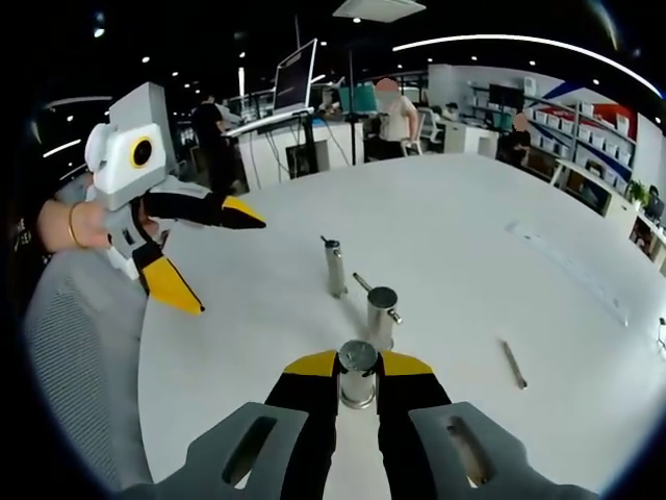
<question>How far would I have to move to get from the loose cotter pin located at <513, 366> to the spot at <456, 96> in a straight line in centimeters?</question>
<answer>586.7 centimetres</answer>
<question>Give me the depth of the spot at <504, 282>. Report lengths in centimeters.</question>
<answer>21.5 centimetres</answer>
<question>Estimate how far the spot at <504, 282> lies from the spot at <236, 279> in the physical scene. Report lengths in centimeters.</question>
<answer>32.8 centimetres</answer>
<question>Okay, how far behind the spot at <362, 317> does the spot at <179, 163> sit in centimeters?</question>
<answer>265.5 centimetres</answer>
<question>Say which is nearer to the lens: the loose cotter pin located at <513, 366> or the spot at <236, 279>.</question>
<answer>The loose cotter pin located at <513, 366></answer>
